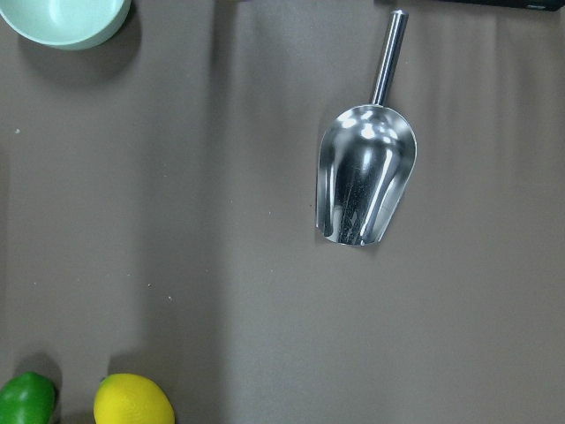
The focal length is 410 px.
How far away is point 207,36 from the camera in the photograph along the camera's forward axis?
45.4 cm

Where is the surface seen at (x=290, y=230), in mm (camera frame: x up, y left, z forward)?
(-21, -7, 451)

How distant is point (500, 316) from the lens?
0.454m

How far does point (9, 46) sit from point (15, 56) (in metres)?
0.013

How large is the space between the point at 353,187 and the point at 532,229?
0.695 ft

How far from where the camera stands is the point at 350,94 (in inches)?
17.95

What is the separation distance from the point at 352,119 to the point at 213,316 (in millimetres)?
258

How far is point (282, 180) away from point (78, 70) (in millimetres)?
256

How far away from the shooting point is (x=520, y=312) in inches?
17.91

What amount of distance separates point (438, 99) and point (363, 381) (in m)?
0.324

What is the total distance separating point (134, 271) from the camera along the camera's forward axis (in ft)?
1.465

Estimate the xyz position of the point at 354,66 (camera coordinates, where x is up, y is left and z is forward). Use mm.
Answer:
(161, -79, 457)

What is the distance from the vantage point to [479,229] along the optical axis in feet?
1.496

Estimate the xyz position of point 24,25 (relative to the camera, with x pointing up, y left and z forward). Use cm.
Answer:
(18.9, 26.5, 41.4)

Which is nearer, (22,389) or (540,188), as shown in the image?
(22,389)

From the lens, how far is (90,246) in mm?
446

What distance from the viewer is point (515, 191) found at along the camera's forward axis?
458 millimetres

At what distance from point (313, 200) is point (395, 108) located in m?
0.138

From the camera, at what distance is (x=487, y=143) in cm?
45.8

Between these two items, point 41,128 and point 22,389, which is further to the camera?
point 41,128
